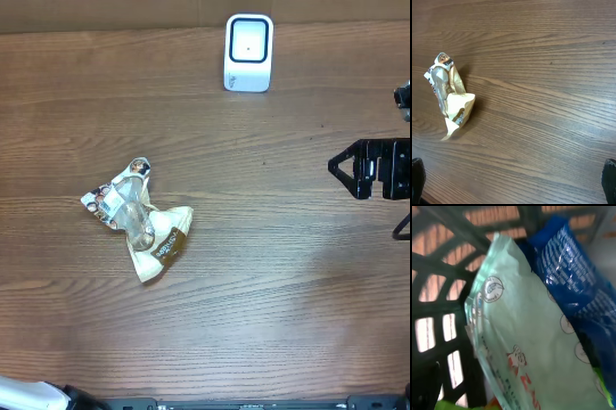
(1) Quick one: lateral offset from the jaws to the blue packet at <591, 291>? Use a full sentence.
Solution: The left/right gap between the gripper fingers and the blue packet at <591, 291> measures 3.2 cm to the right.
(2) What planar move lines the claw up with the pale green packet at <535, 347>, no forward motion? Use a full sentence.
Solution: To point right at the pale green packet at <535, 347>, I need to shift 0.1 cm to the right and 1.1 cm up.
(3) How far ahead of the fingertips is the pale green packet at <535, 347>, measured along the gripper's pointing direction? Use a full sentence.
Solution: Projected onto the approach axis, the distance from the fingertips to the pale green packet at <535, 347> comes to 0.7 cm.
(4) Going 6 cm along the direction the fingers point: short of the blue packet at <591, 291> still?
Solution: No
